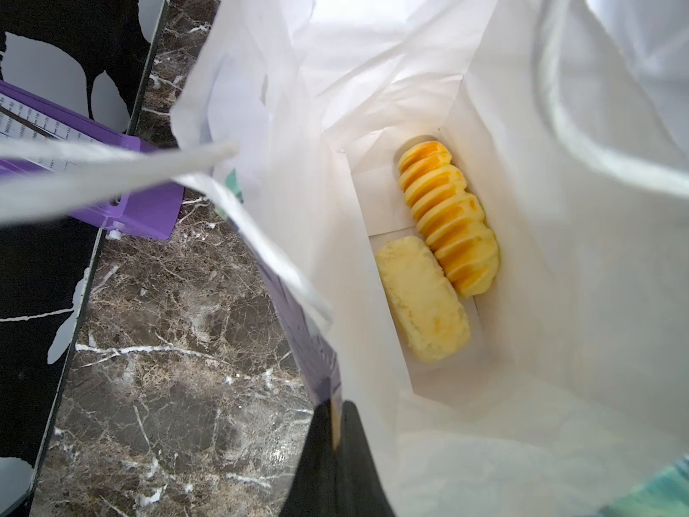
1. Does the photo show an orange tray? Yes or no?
No.
